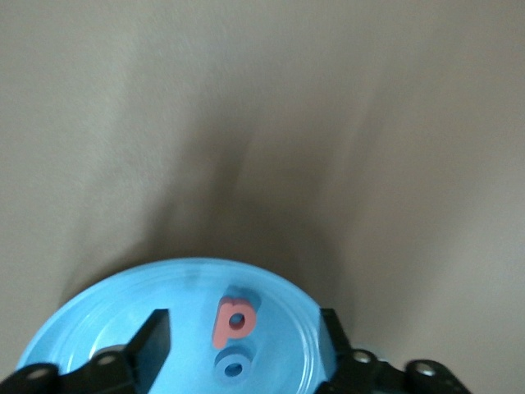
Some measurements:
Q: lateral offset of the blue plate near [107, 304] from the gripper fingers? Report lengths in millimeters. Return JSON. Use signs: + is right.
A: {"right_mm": -80}
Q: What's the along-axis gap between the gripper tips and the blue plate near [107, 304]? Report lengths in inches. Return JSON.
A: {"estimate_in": 0.7}
